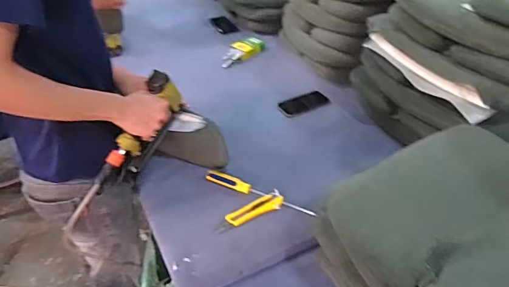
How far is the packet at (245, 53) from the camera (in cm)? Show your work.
Edges: (221, 65), (265, 45)
Actual span across the view ≈ 18.4 cm
Span in pixels = √((265 - 221)² + (65 - 45)²) = 48 px
Focal length ≈ 400 px
Distance = focal length · actual span / span in pixels = 400 · 18.4 / 48 = 153.3 cm
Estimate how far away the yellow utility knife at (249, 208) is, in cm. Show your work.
Edges: (214, 231), (283, 196)
Actual span across the view ≈ 17.9 cm
Span in pixels = √((283 - 214)² + (231 - 196)²) = 77 px
Distance = focal length · actual span / span in pixels = 400 · 17.9 / 77 = 93.0 cm
